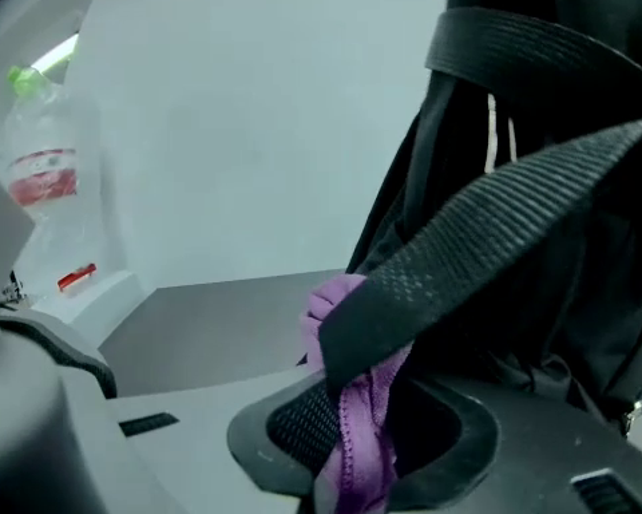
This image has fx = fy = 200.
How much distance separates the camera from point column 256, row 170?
531 millimeters
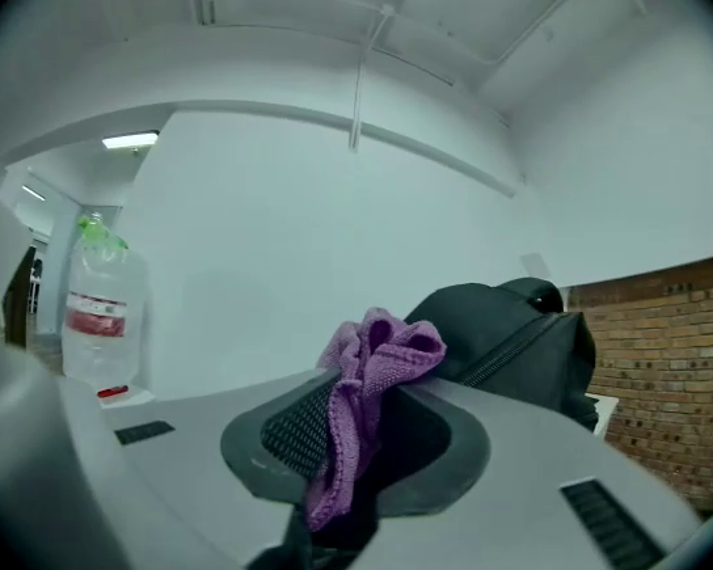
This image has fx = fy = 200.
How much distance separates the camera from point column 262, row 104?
696 millimeters
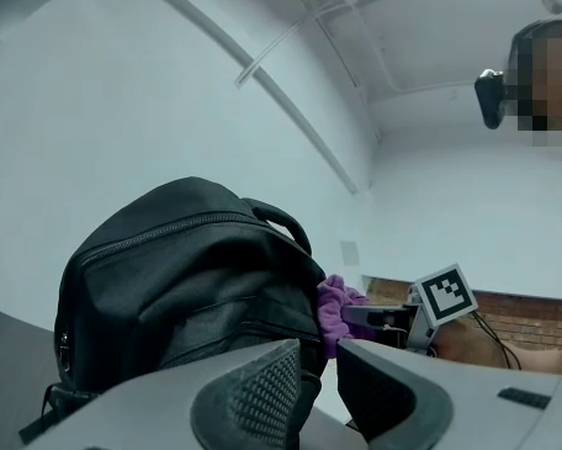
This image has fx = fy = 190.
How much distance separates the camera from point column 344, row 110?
1454 millimeters
